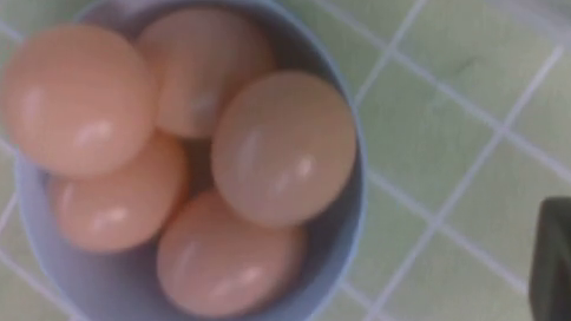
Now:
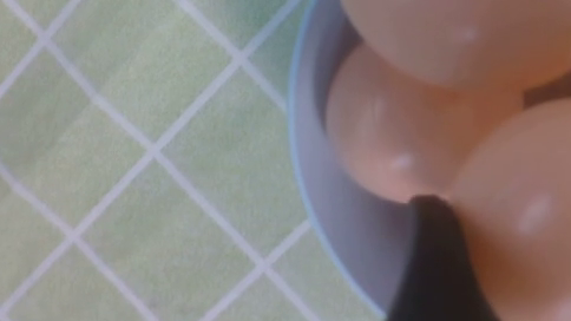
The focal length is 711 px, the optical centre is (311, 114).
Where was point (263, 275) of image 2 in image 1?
out of view
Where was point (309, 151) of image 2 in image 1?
[38, 226]
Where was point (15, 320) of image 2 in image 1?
out of view
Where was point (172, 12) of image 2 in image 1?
out of view
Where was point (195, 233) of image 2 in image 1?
[26, 300]
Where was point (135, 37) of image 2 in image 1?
out of view
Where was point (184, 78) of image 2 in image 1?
out of view
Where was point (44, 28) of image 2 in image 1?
out of view
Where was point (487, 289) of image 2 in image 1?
on the gripper
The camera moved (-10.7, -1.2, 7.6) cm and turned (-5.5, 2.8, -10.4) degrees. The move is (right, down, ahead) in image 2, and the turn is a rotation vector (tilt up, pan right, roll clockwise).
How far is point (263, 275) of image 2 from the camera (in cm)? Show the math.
Same point in image 1: out of view, so can't triangulate
Depth: about 21.9 cm
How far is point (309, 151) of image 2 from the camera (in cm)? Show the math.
Same point in image 1: (38, 226)
Lens distortion: small
With the camera's turn undone = (38, 226) rotated by (5.5, -2.8, 10.4) degrees = (-10, 104)
Disparity in x = -10 - 309 = -319 px
Pixels from centre = -10 - 311 = -321 px
Depth = (focal length * move right - pixels from centre * move ahead) / disparity = (711 * (-10.7) - (-321) * 7.6) / (-319) = (-7607.7 - (-2439.6)) / (-319) = -5168.1 / (-319) = 16.2 cm
